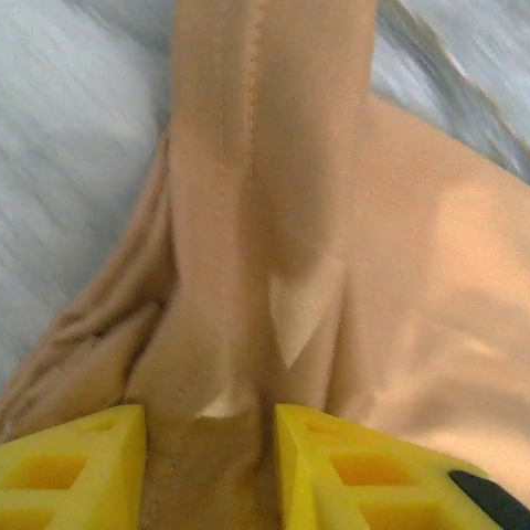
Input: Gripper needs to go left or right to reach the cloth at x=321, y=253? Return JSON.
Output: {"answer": "right"}
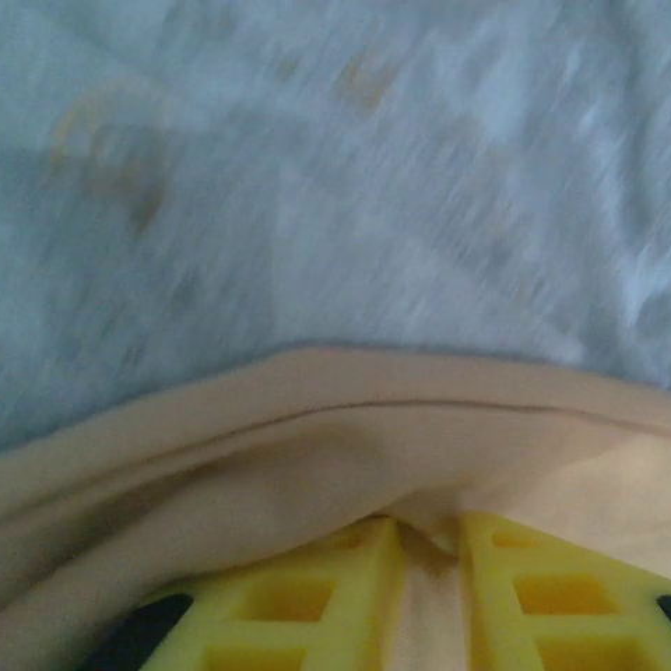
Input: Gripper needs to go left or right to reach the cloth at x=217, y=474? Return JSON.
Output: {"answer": "left"}
